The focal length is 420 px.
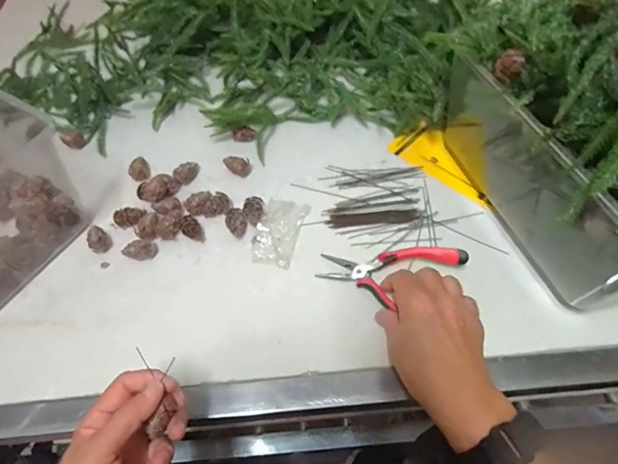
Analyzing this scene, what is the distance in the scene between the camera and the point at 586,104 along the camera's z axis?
333 millimetres

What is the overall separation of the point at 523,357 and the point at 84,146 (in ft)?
1.951

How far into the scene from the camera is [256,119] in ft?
1.868

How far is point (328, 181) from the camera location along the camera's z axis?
0.536 meters

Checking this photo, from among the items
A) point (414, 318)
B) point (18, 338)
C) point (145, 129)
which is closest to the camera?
point (414, 318)

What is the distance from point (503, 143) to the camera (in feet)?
1.783

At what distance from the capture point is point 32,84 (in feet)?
2.064

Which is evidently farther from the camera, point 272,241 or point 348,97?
point 348,97

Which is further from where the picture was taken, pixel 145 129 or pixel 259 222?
pixel 145 129

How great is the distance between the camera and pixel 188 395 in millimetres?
384

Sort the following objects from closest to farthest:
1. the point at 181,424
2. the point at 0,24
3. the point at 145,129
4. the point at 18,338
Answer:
the point at 181,424
the point at 18,338
the point at 145,129
the point at 0,24

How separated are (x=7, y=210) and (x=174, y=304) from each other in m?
0.257

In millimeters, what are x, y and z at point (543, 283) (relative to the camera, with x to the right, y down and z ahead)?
(236, 53, 445)

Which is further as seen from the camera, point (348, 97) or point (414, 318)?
point (348, 97)

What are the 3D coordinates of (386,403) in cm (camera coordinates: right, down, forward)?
(6.9, 15.5, 38.6)

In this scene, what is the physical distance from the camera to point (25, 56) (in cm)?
69.5

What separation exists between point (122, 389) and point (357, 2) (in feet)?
1.943

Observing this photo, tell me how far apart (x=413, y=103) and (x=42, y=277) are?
478mm

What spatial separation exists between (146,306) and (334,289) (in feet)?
0.662

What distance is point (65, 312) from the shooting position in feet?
1.409

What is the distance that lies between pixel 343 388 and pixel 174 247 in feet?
0.800

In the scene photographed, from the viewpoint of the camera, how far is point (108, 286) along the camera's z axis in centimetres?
45.7

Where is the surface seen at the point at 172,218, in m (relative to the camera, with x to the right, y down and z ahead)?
(-0.158, -0.016, 0.477)
